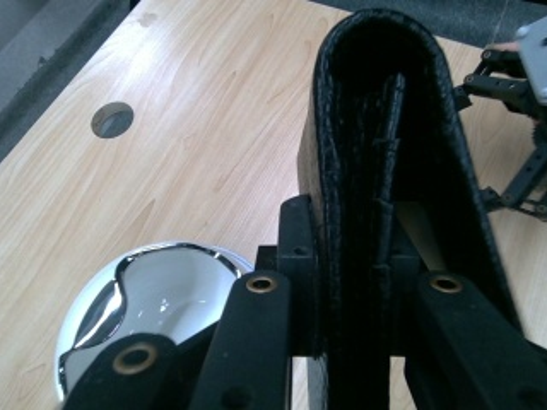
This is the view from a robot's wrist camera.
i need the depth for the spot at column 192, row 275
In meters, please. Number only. 0.306
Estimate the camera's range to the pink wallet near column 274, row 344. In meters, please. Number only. Not visible
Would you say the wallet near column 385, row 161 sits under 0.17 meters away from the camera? Yes
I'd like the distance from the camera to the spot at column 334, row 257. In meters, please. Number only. 0.078
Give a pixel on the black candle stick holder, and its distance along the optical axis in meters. Not found
